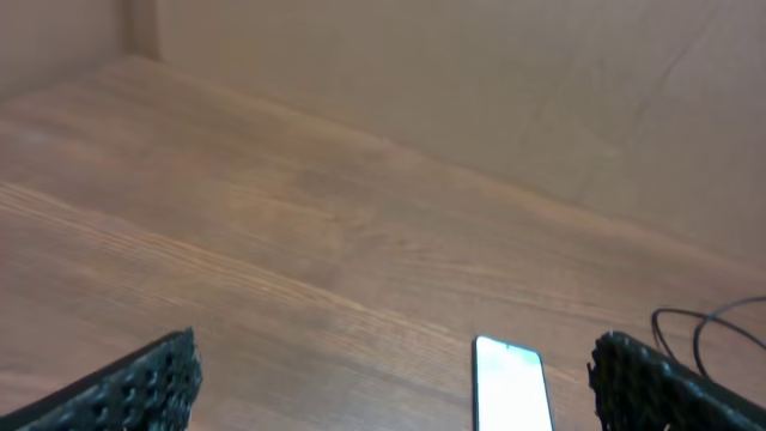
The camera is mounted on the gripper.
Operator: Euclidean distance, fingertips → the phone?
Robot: My estimate: 0.341 m.
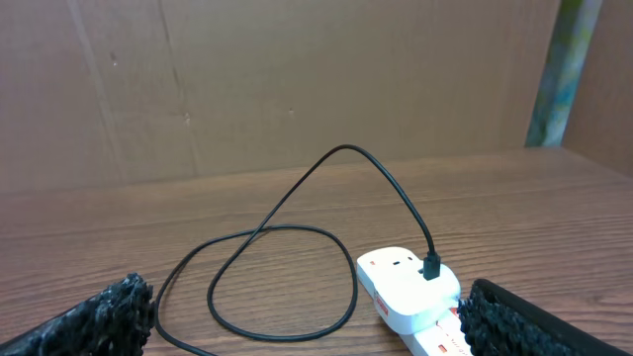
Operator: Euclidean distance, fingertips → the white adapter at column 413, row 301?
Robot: My estimate: 0.194 m.
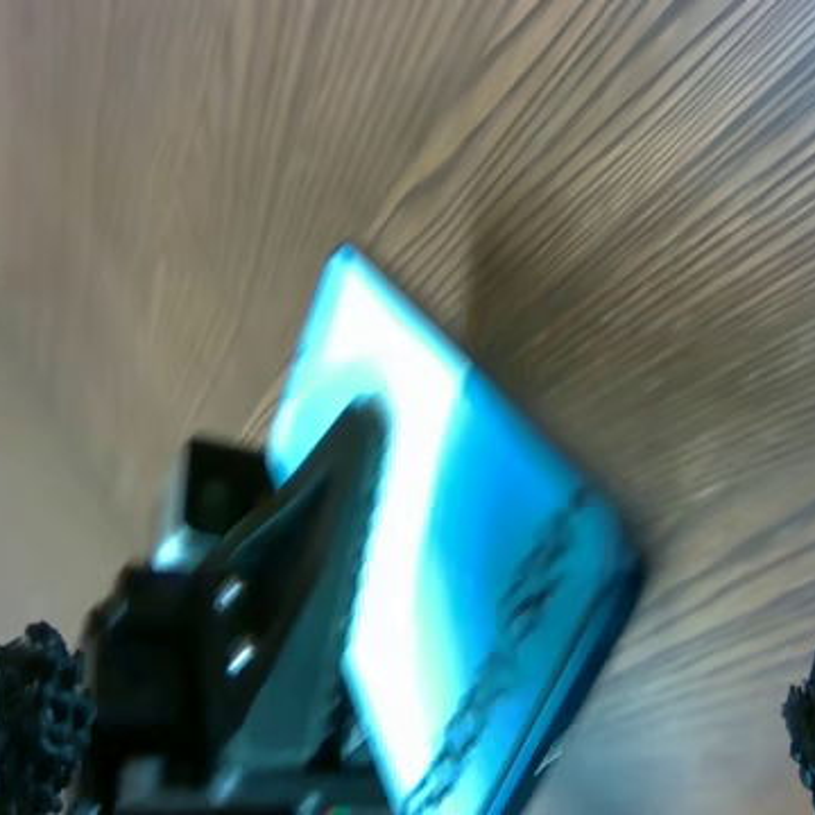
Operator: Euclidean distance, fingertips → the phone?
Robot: My estimate: 0.029 m.
